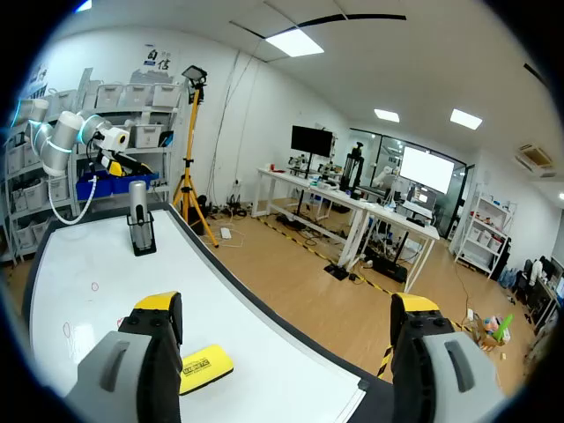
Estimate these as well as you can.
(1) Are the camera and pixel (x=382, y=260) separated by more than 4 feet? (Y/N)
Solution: Y.
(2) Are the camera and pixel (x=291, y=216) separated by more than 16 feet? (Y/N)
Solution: N.
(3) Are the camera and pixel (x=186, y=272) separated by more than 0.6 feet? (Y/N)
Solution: Y.
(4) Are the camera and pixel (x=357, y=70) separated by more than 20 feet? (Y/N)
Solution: N.
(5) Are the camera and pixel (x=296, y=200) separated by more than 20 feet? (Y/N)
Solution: N.
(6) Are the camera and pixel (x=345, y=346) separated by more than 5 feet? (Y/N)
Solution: N.
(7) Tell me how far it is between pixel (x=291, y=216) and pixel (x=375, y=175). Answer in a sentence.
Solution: The real-world distance between pixel (x=291, y=216) and pixel (x=375, y=175) is approximately 13 feet.
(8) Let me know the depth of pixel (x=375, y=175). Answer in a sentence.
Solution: From where the picture was taken, pixel (x=375, y=175) is about 17 feet away.
